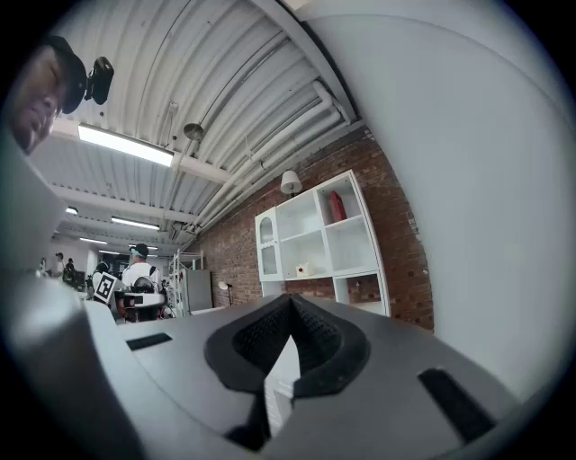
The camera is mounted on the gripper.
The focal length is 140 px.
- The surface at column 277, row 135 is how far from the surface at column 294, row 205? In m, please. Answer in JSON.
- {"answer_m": 0.70}
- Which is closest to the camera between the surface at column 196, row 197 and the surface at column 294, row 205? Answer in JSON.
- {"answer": "surface at column 294, row 205"}
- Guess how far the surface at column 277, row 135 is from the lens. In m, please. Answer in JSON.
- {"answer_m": 1.13}
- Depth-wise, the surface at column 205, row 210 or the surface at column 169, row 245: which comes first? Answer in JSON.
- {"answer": "surface at column 205, row 210"}
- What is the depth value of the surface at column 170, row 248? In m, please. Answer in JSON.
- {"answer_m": 4.05}
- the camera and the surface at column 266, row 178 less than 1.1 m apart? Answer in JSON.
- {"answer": false}
